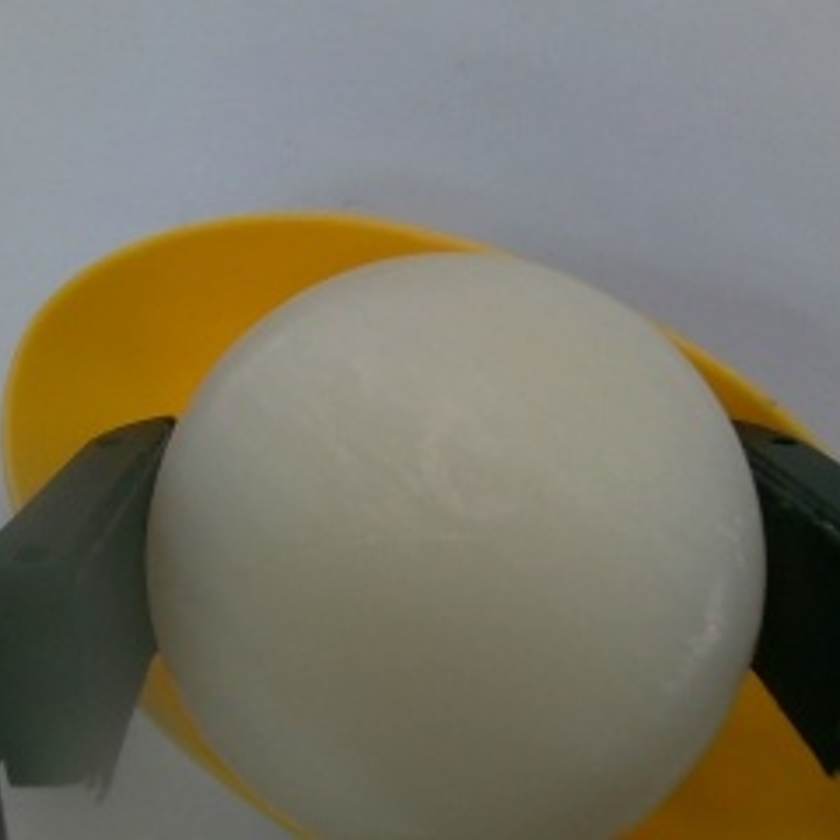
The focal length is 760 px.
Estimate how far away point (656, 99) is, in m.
0.169
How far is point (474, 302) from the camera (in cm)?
7.4
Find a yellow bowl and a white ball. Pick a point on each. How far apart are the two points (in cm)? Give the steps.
Yellow bowl: pixel (131, 334), depth ≈ 11.9 cm
White ball: pixel (456, 530), depth ≈ 6.6 cm
Gap in the image plane ≈ 5.0 cm
Depth gap = 11.9 - 6.6 = 5.3 cm
Straight-line distance = √(gap in the image plane² + depth gap²) = √(5.0² + 5.3²) = 7.3 cm
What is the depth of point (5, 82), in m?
0.193
